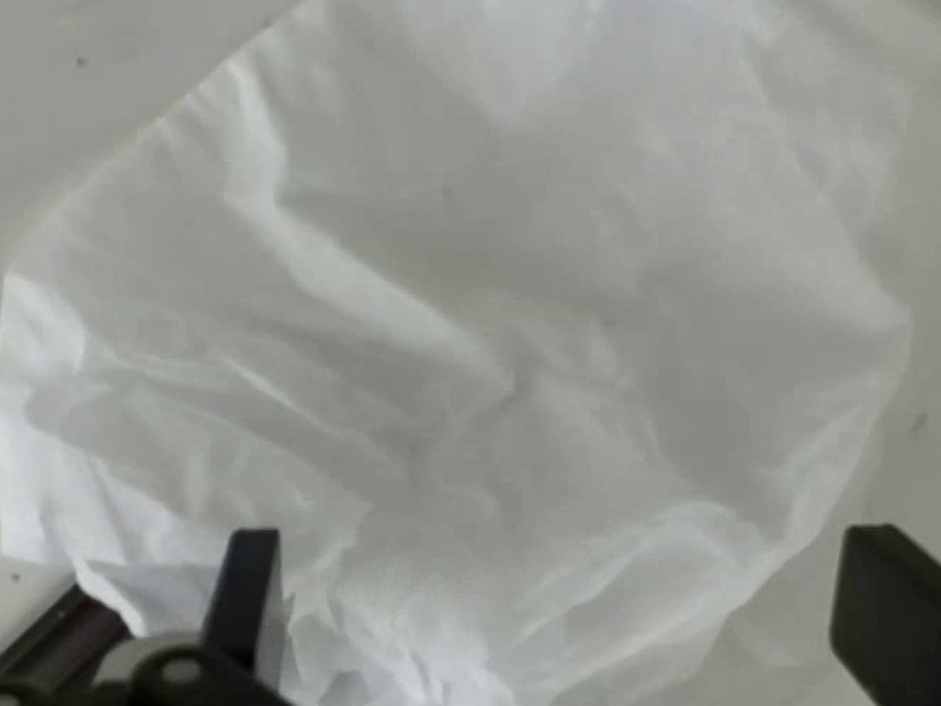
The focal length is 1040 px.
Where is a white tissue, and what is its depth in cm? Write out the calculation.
Pixel: (454, 317)
Opposite edges: (149, 129), (836, 496)
Size in the image = √((836 − 149)² + (496 − 129)²) = 779 px
Actual size ≈ 13.4 cm
Depth = focal length × actual size ÷ size in the image = 1040 × 13.4 ÷ 779 = 17.9 cm
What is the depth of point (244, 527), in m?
0.17
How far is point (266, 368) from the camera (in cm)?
17.3
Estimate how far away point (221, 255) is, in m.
0.17
